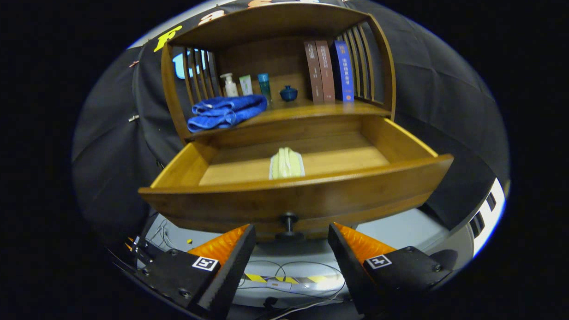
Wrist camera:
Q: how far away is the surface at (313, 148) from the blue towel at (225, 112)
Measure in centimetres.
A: Approx. 25.9 centimetres
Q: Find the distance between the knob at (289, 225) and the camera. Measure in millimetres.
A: Approx. 169 millimetres
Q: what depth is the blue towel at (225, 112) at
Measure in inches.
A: Approx. 13.3 inches
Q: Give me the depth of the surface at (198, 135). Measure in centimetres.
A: Approx. 35.6 centimetres
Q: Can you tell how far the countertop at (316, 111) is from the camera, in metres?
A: Approx. 0.345 metres
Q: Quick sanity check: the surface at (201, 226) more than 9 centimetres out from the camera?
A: Yes
